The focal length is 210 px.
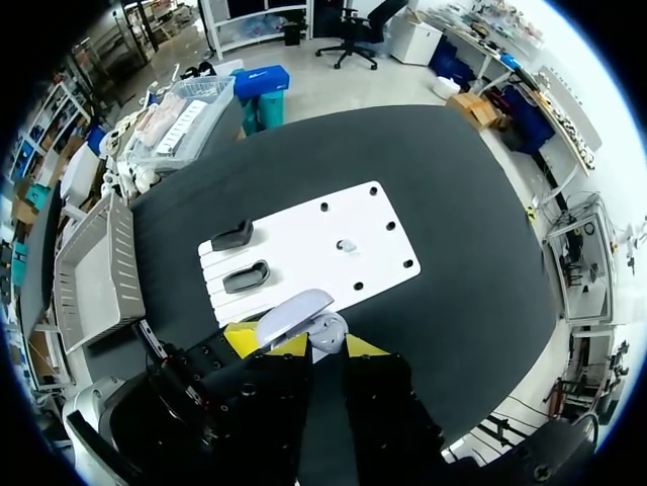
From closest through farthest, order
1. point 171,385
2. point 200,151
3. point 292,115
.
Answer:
point 171,385 < point 200,151 < point 292,115

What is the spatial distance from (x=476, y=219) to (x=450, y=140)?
0.196 m

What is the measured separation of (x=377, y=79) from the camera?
149.6 centimetres

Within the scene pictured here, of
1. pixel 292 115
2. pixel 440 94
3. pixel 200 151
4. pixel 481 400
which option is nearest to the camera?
pixel 481 400

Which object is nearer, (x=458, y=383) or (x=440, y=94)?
(x=458, y=383)

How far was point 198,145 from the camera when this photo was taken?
45.6cm

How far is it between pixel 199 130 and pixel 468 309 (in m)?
0.725

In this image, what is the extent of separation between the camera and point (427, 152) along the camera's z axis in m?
0.356

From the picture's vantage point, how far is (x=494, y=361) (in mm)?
273

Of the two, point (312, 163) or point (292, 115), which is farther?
point (292, 115)

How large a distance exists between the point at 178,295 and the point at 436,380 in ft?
1.410

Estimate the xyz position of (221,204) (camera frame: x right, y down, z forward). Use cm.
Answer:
(-17.1, -8.1, 30.8)

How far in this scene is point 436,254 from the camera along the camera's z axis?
0.309m

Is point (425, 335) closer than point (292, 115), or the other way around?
point (425, 335)

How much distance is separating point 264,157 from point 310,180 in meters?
0.097

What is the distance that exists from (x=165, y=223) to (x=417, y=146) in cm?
49.5

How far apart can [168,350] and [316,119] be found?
0.426m

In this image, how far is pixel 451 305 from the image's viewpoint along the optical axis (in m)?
0.293

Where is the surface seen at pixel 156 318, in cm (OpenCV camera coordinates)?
(-28.7, 10.7, 25.9)

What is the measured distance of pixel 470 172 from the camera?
1.170ft

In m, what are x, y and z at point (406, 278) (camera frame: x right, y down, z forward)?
(0.114, 0.035, 0.291)

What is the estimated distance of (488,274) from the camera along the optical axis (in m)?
0.309

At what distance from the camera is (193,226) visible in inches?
11.71
